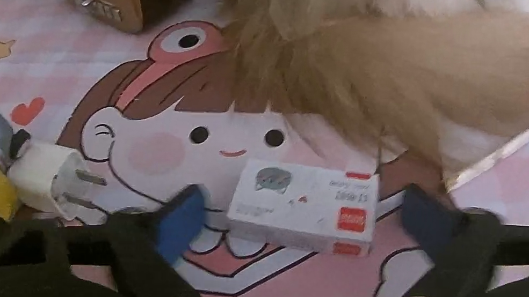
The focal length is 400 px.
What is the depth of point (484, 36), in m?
0.20
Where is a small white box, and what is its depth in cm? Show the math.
Pixel: (308, 207)
Edge pixels: (232, 198), (374, 216)
Span in pixels = √((374 − 232)² + (216 − 198)²) = 143 px
Actual span ≈ 5.4 cm
Depth = focal length × actual span ÷ span in pixels = 400 × 5.4 ÷ 143 = 15.1 cm
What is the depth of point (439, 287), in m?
0.06
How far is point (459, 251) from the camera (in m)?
0.07
